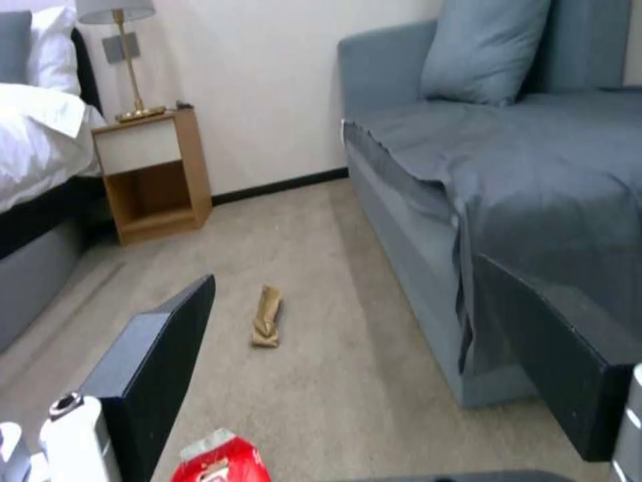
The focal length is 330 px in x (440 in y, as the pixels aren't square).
1. Estimate depth: the surface at (296, 241). In m, please. Just the number.
1.33
2. Under 2 meters from the camera, the surface at (290, 407)?
Yep.
3. I'm trying to tell which is farther from the camera, the surface at (67, 290) or the surface at (257, 82).
surface at (257, 82)
4. What's the range from the camera to the surface at (149, 53) (m)? Just the number.
1.72
5. What's the length of the vector from the surface at (38, 38) to the surface at (247, 55) (m)? Just the number.
0.93
